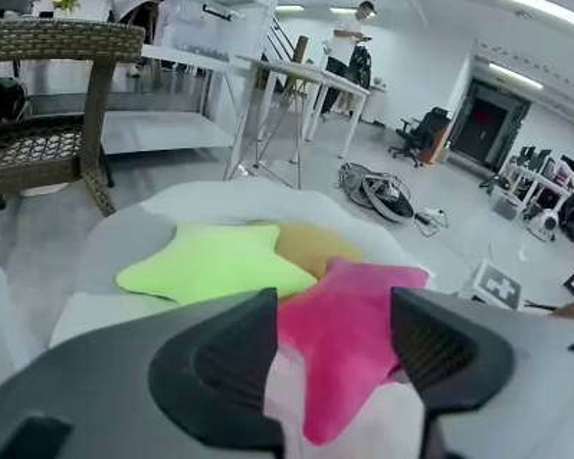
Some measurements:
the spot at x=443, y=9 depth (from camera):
1.89 m
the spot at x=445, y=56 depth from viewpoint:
2.56 m
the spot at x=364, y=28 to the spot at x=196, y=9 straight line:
4.81 m
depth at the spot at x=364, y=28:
3.36 m
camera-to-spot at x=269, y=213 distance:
0.72 m
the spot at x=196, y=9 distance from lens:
0.76 m
